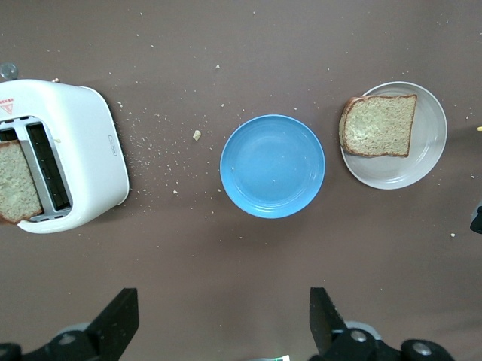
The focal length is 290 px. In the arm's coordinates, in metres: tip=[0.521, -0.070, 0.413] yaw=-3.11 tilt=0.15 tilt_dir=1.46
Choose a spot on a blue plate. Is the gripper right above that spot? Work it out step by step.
Blue plate: pixel (272, 168)
Going straight down, the gripper lands at: (242, 165)
Gap right in the image ≈ 0.058 m
Gap up in the image ≈ -0.008 m
Image right, in the arm's axes = (cos(yaw), sin(yaw)) = (cos(-3.11), sin(-3.11)) = (-1.000, -0.032)
Image up, in the arm's axes = (-sin(yaw), cos(yaw)) = (0.032, -1.000)
Move = gap right · image right + gap up · image up = 0.058 · (-1.000, -0.032) + (-0.008) · (0.032, -1.000) = (-0.058, 0.006) m
New position = tip + move = (0.521, -0.070) + (-0.058, 0.006) = (0.463, -0.064) m
Distance to move = √((-0.058)² + 0.006²) = 0.058 m
Lined up (within 0.02 m)? 0.058 ≥ 0.02, so no
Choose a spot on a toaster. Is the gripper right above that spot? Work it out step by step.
Toaster: pixel (61, 122)
Going straight down, the gripper lands at: (242, 165)
Gap right in the image ≈ -0.246 m
Gap up in the image ≈ 0.093 m
Image right, in the arm's axes = (cos(yaw), sin(yaw)) = (cos(-3.11), sin(-3.11)) = (-1.000, -0.032)
Image up, in the arm's axes = (-sin(yaw), cos(yaw)) = (0.032, -1.000)
Move = gap right · image right + gap up · image up = -0.246 · (-1.000, -0.032) + 0.093 · (0.032, -1.000) = (0.249, -0.085) m
New position = tip + move = (0.521, -0.070) + (0.249, -0.085) = (0.770, -0.155) m
Distance to move = √(0.249² + (-0.085)²) = 0.263 m
Lined up (within 0.02 m)? 0.263 ≥ 0.02, so no
